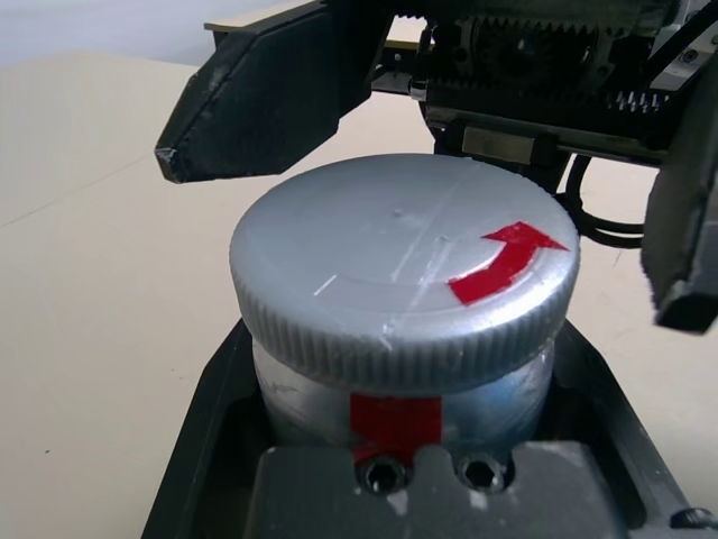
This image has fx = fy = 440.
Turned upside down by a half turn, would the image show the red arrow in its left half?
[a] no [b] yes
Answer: [b] yes
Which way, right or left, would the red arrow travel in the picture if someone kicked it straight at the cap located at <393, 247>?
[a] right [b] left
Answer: [b] left
